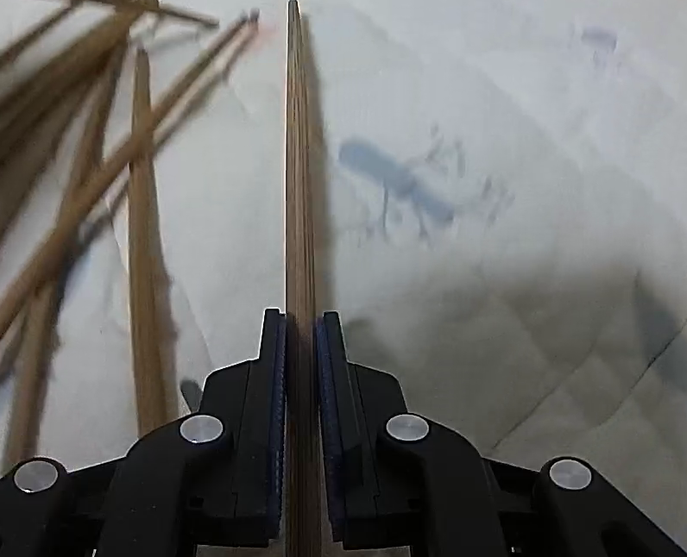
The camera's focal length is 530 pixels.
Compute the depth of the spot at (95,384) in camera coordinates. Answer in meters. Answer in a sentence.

Looking through the camera, the spot at (95,384) is about 0.132 m away.

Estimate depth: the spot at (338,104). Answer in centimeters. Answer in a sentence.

The spot at (338,104) appears at a camera distance of 19.1 cm.

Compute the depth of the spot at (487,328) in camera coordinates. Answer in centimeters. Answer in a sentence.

The range from the camera to the spot at (487,328) is 14.2 cm.

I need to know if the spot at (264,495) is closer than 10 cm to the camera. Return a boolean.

true

